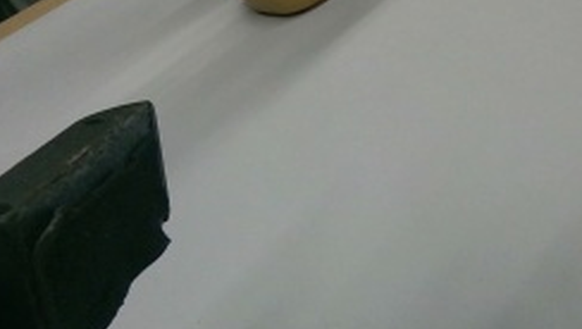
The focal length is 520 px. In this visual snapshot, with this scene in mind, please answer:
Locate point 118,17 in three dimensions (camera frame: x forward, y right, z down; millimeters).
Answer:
(359, -113, -98)

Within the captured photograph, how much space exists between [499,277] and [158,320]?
0.347 feet

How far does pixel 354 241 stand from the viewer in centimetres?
16.6

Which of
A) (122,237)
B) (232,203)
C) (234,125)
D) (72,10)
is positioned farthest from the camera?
(72,10)

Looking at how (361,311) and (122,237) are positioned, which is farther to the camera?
(361,311)

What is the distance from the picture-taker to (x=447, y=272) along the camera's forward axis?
0.147 metres

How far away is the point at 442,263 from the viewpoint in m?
0.150

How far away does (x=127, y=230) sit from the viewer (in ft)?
0.280

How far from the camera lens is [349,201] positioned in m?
0.179

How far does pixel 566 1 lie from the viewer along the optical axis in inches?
8.50

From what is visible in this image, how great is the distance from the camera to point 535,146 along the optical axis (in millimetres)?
167

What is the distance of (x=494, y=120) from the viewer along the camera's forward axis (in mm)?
182

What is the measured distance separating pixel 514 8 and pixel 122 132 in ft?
0.657

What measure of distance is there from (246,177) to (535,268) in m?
0.110

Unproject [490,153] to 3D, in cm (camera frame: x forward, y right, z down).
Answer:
(17.1, 6.9, -0.4)

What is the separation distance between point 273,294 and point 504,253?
0.071 metres

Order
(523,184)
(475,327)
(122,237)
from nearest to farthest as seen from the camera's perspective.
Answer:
(122,237)
(475,327)
(523,184)

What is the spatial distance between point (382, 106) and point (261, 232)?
71 mm

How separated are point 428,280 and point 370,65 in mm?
113

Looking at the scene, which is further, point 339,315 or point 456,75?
point 456,75

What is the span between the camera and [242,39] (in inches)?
11.20

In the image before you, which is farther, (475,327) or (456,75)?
(456,75)

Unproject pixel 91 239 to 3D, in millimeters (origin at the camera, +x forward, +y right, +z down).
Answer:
(78, -28, 11)
